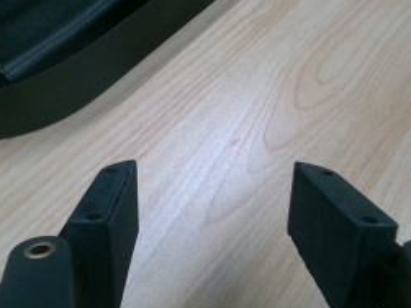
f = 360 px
estimated 3D distance, the tray @ (36,87) to point (248,97)	10.4 centimeters
distance from camera to point (388,274)	7.0 centimeters
est. distance point (98,220) to point (388,274)	5.8 centimeters
